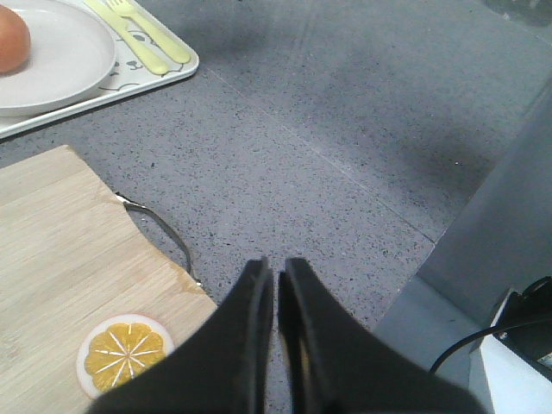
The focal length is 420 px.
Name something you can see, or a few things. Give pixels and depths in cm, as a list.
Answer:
- plate (60, 60): 46.0 cm

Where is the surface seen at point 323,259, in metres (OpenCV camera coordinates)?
(0.042, 0.064, 0.379)

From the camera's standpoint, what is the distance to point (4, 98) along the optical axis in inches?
15.93

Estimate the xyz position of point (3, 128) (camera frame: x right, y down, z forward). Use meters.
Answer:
(-0.236, -0.052, 0.369)

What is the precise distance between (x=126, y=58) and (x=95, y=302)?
1.013 feet

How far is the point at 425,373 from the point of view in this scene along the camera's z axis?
0.066m

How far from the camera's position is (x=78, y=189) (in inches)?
13.58

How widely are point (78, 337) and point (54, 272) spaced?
0.051 m

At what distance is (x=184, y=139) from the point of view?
17.09 inches

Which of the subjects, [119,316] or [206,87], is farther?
[206,87]

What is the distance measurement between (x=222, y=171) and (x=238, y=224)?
6.5 centimetres

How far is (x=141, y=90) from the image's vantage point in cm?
45.6

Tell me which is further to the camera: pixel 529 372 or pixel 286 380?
pixel 529 372

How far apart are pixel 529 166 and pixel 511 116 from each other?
1.279ft

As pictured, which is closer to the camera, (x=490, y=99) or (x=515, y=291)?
(x=515, y=291)

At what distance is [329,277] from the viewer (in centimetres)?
36.8

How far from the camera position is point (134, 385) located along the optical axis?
0.062 metres

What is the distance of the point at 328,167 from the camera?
1.504 feet
